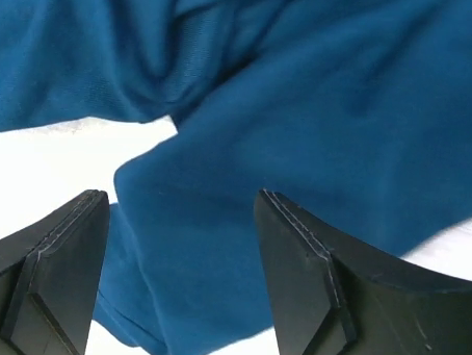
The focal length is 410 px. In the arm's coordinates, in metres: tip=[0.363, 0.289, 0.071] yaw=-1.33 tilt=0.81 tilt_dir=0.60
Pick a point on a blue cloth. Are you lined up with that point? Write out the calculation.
Blue cloth: at (321, 39)
Spot straight below the gripper: (198, 177)
Error right in the image ≈ 0.048 m
Error up in the image ≈ 0.057 m
Image right, in the arm's axes = (cos(yaw), sin(yaw)) = (cos(-1.33), sin(-1.33)) = (0.238, -0.971)
Image up, in the arm's axes = (-sin(yaw), cos(yaw)) = (0.971, 0.238)
Move = error right × image right + error up × image up = 0.048 × (0.238, -0.971) + 0.057 × (0.971, 0.238) = (0.067, -0.033) m
Target = tip + move = (0.363, 0.289) + (0.067, -0.033) = (0.430, 0.256) m
Distance to move = √(0.067² + (-0.033)²) = 0.075 m
Lined up (within 0.02 m)? 0.075 ≥ 0.02, so no
